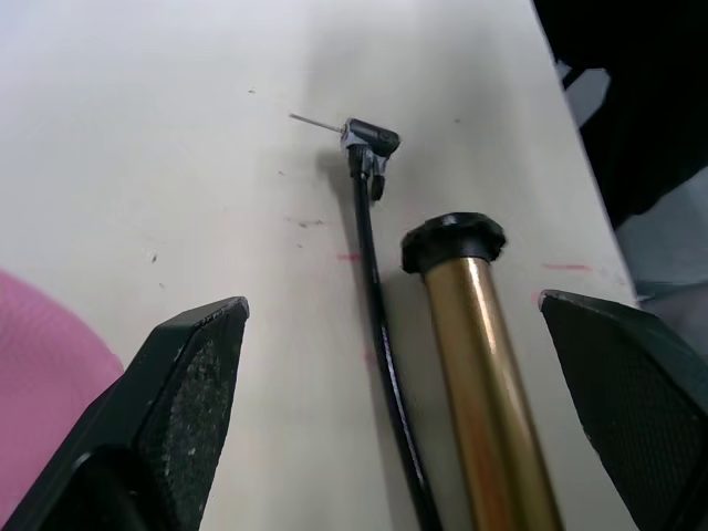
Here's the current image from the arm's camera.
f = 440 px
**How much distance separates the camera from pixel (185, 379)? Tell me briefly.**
Approximately 6.7 cm.

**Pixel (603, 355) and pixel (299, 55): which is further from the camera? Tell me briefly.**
That's pixel (299, 55).

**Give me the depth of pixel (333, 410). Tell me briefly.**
16.7 cm.

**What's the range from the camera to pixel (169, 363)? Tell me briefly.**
It's 6.5 cm away.

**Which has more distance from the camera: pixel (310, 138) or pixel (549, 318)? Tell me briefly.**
Pixel (310, 138) is more distant.

